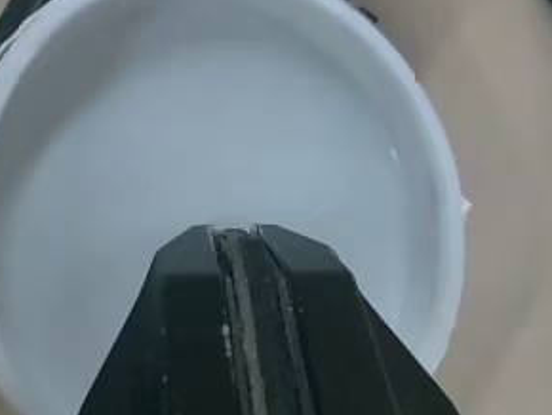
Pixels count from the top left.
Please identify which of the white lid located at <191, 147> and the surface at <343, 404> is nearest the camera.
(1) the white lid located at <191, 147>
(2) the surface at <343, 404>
(2) the surface at <343, 404>

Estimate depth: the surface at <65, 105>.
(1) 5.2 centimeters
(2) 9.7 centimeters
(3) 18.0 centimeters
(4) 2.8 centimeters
(2) 9.7 centimeters

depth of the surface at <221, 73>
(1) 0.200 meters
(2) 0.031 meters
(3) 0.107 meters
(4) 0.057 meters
(3) 0.107 meters

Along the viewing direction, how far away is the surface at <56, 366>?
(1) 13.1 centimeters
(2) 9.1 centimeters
(2) 9.1 centimeters

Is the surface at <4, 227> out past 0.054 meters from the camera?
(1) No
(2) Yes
(2) Yes

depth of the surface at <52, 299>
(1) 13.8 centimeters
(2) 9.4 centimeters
(2) 9.4 centimeters

